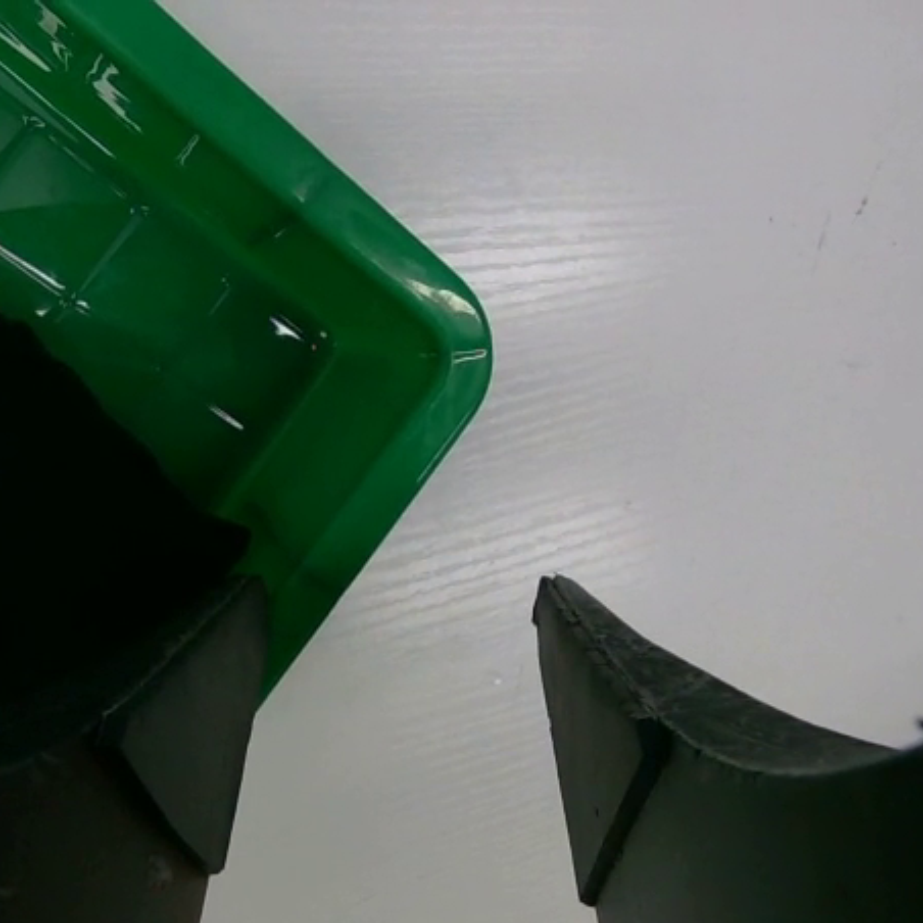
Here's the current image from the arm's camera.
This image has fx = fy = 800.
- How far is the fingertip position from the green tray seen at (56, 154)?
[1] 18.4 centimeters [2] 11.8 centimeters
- [2] 11.8 centimeters
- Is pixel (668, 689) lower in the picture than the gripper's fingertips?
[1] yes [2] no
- [1] yes
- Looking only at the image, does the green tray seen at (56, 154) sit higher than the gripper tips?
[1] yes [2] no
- [1] yes
